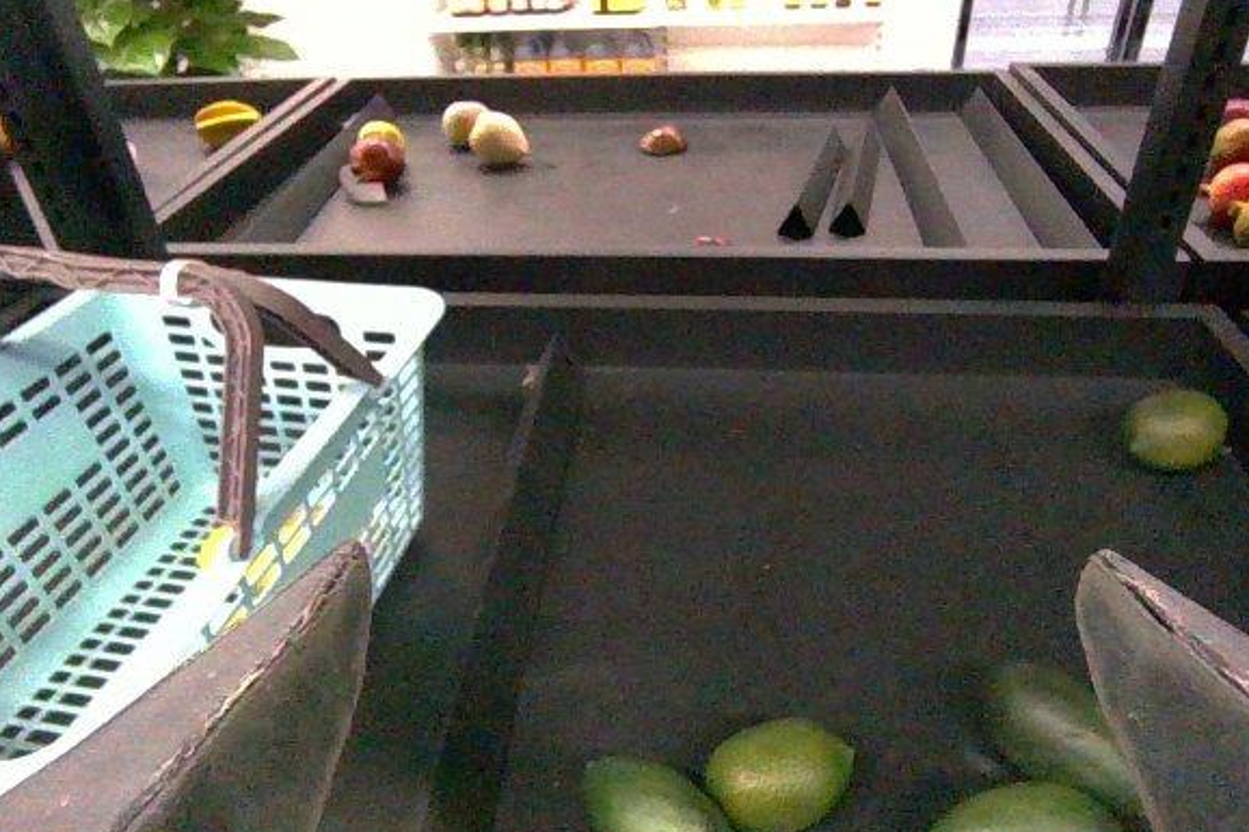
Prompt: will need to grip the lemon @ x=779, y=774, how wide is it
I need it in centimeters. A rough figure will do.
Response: 7

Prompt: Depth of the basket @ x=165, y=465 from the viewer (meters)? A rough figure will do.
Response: 0.70

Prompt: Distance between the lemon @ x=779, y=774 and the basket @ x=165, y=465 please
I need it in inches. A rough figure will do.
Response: 21

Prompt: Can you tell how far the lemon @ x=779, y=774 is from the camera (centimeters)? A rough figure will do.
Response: 46

